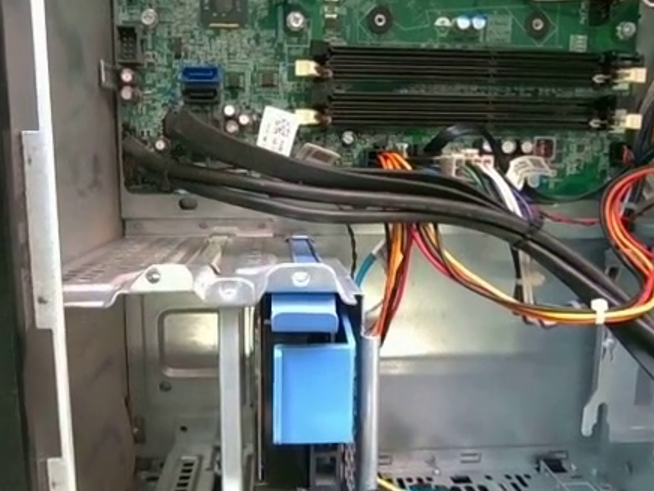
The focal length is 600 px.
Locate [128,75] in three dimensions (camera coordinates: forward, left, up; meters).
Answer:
(0.260, 0.088, 0.074)

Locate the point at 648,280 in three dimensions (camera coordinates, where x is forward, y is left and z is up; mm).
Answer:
(228, -122, -13)

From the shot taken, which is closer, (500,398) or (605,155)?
(605,155)

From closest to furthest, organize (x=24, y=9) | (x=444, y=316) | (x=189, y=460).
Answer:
(x=24, y=9) → (x=189, y=460) → (x=444, y=316)

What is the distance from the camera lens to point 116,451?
26.0 centimetres

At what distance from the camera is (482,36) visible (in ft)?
0.927

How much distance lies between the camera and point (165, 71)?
0.271m

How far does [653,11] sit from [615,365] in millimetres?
175

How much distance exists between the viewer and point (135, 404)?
0.302 m

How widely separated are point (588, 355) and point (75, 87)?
0.945ft

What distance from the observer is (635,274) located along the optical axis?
0.807 ft

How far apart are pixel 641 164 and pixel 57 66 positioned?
254 mm

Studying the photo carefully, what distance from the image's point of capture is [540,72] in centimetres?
28.3

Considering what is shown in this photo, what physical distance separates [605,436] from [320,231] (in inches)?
6.47

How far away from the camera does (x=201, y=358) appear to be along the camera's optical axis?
0.305 meters

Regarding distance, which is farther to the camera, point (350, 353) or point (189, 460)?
point (189, 460)

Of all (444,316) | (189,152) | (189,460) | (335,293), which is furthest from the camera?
(444,316)

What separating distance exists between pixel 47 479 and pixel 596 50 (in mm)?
289

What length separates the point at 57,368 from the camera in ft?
0.444

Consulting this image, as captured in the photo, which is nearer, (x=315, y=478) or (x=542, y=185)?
(x=315, y=478)

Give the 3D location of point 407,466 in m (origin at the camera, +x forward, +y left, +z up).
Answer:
(0.320, -0.044, -0.120)

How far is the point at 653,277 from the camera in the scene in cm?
22.9

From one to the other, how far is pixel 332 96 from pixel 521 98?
0.090 meters
